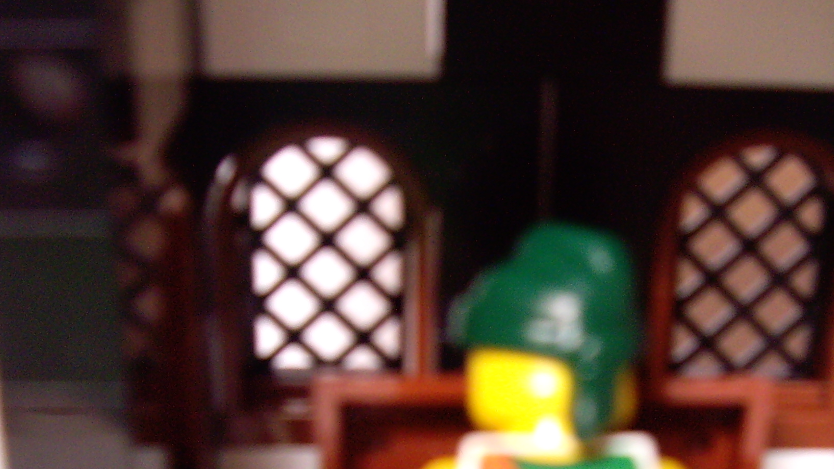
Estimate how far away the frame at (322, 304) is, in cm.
12.2
